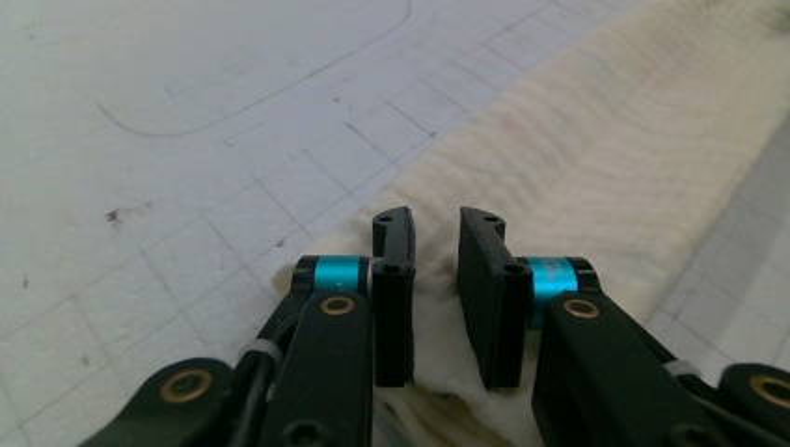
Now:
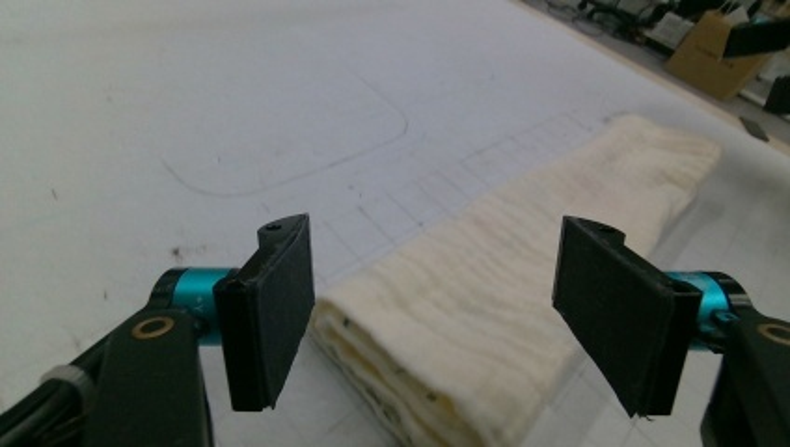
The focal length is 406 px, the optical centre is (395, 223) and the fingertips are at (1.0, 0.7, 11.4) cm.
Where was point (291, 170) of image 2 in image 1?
[259, 89]
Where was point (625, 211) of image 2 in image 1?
[727, 82]
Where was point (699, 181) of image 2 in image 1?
out of view
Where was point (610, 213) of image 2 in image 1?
[703, 88]
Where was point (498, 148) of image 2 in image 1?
[536, 17]
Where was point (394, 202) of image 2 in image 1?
[395, 109]
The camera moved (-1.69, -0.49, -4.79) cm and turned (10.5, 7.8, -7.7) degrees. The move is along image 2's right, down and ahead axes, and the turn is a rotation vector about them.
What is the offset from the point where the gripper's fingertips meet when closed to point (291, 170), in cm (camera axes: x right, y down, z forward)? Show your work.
In image 1: (259, 89)
Lens distortion: small
Without the rotation = (259, 89) rotated by (-10.5, -7.8, 7.7) degrees = (217, 142)
Parallax in x = 217 − 291 = -74 px
Pixels from centre = 217 − 395 = -178 px
Depth = (focal length × move right − pixels from centre × move ahead) / parallax = (406 × (-1.69) − (-178) × (-4.79)) / (-74) = (-686.14 − 852.62) / (-74) = -1538.76 / (-74) = 20.8 cm
Right of the camera = (x − centre x) × depth / focal length = (291 − 395) × 20.8 / 406 = -5.3 cm
Down from the camera = (y − centre y) × depth / focal length = (170 − 223) × 20.8 / 406 = -2.7 cm
Offset = (right, down, depth) − fingertips = (-5.3, -2.7, 20.8) − (1.0, 0.7, 11.4) = (-6.3, -3.4, 9.4) cm
Is that point where the fingertips would close? no
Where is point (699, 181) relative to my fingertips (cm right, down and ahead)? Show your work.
In image 1: out of view, so can't triangulate
Depth ≈ 26.1 cm
Right of the camera ≈ 19.8 cm
Down from the camera ≈ -2.7 cm
Offset = (right, down, depth) − fingertips = (19.8, -2.7, 26.1) − (1.0, 0.7, 11.4) = (18.8, -3.4, 14.7) cm
Is that point where the fingertips would close? no
